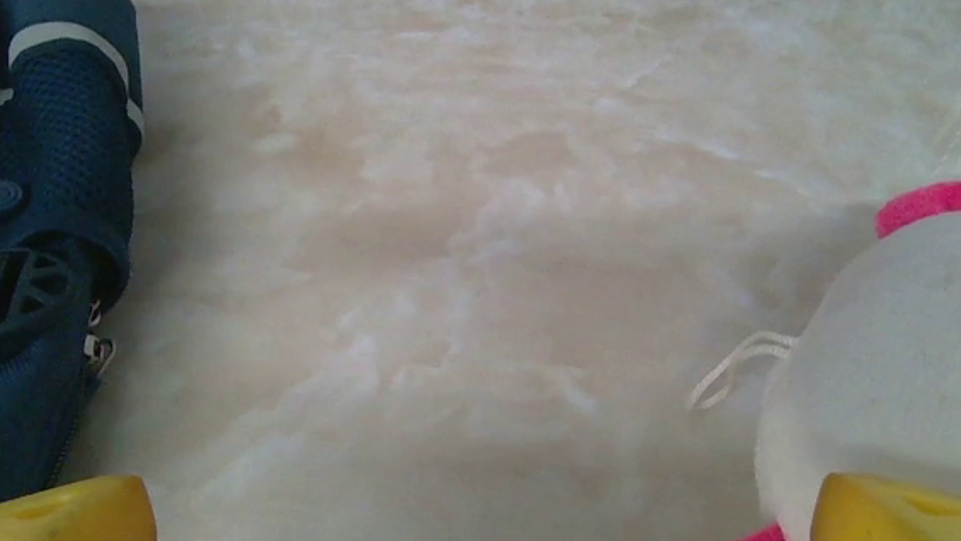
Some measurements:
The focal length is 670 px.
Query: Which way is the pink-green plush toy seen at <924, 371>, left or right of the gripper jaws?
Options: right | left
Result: right
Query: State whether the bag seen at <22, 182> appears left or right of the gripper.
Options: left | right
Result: left
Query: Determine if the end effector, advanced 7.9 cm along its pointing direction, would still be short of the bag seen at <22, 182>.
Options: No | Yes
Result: Yes
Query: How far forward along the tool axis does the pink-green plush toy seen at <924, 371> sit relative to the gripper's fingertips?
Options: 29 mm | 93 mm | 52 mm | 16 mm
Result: 16 mm
